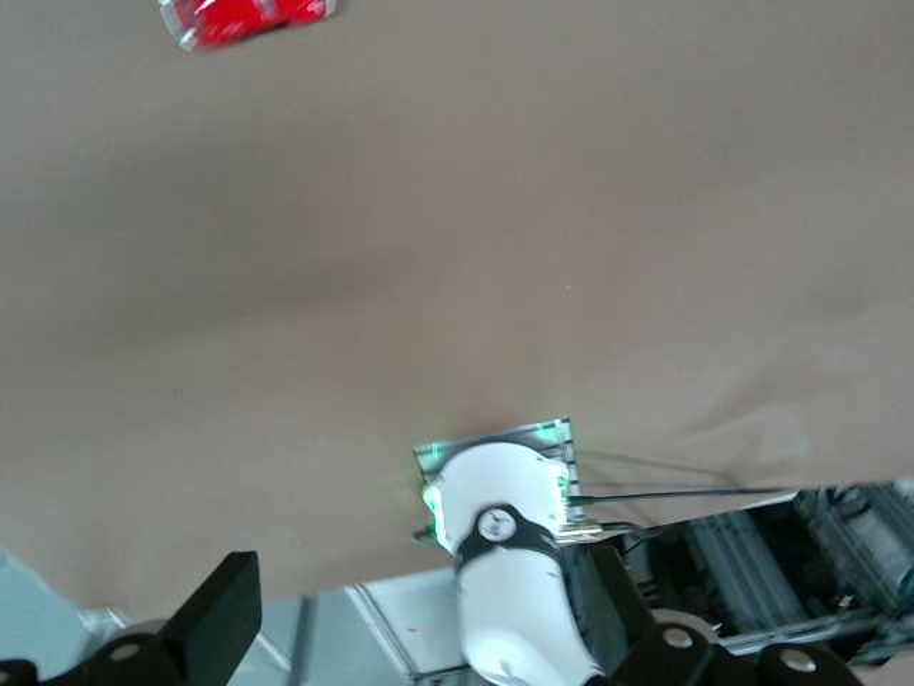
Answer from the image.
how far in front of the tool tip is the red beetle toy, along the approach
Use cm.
26.7 cm
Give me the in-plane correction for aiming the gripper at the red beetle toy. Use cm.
18.5 cm left, 28.2 cm up
